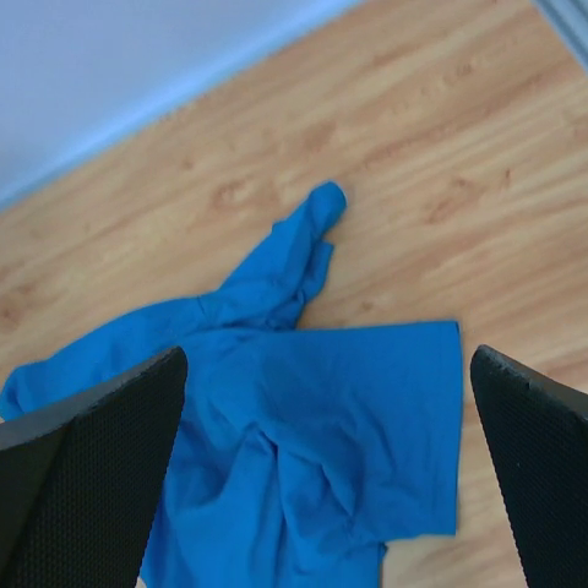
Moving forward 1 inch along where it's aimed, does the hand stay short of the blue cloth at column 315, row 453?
Yes

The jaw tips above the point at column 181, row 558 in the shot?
Yes.

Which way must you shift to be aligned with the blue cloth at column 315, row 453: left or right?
Left, I think.

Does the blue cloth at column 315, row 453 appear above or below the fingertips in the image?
The blue cloth at column 315, row 453 appears below the fingertips in the image.

